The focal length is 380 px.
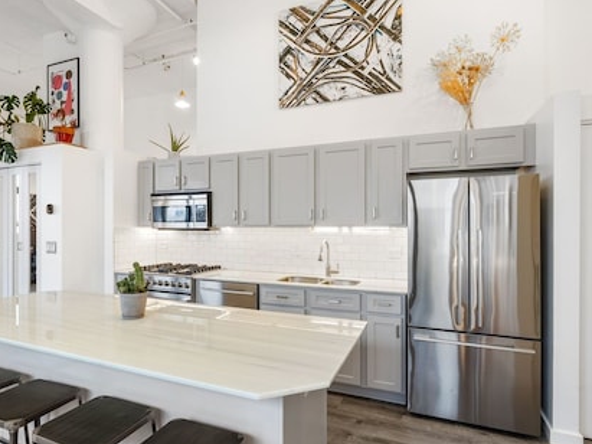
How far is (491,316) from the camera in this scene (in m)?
2.81

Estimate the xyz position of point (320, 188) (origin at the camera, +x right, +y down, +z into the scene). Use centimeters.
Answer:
(22, -33, 376)

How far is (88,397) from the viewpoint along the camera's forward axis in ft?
6.08

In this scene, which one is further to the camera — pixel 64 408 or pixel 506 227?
pixel 506 227

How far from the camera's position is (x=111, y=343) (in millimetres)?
1659

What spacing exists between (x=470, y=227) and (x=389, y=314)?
3.11 ft

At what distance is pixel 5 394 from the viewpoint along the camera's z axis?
171 centimetres

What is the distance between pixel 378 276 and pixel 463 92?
6.00 feet

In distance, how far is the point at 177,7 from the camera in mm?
4868

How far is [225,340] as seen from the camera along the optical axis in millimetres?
1741

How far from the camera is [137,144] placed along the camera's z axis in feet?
24.9

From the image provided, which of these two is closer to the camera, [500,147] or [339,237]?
[500,147]

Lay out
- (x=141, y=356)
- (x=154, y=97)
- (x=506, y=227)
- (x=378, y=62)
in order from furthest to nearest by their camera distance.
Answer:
(x=154, y=97) → (x=378, y=62) → (x=506, y=227) → (x=141, y=356)

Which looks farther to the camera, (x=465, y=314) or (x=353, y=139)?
(x=353, y=139)

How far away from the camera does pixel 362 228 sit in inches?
153

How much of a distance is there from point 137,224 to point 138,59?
317cm

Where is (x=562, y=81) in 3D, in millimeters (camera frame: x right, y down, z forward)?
(2256, -1190, 3441)

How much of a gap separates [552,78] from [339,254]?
241 centimetres

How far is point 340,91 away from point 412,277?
211 centimetres

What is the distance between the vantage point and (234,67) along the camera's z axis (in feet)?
15.0

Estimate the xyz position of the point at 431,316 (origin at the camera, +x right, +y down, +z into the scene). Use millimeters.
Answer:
(1028, 730, 2975)

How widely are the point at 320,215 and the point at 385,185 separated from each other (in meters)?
0.67

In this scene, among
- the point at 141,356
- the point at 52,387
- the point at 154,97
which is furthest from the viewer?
the point at 154,97
